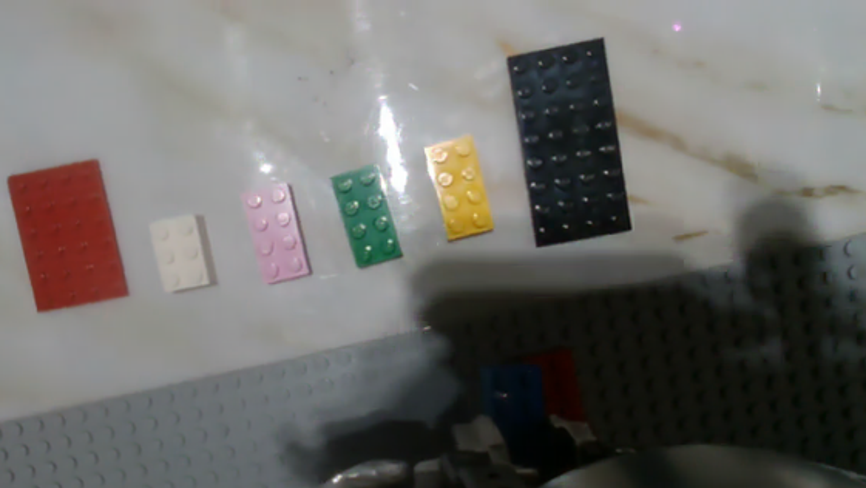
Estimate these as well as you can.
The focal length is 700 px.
[INFO] distance from the black plate at x=570, y=142 to the red brick at x=559, y=383: 0.08 meters.
[INFO] longest extent of the black plate: 0.06 meters.
[INFO] the black plate grasp width: 0.03 meters.
[INFO] the blue brick at x=514, y=391 distance to camera: 0.21 meters.
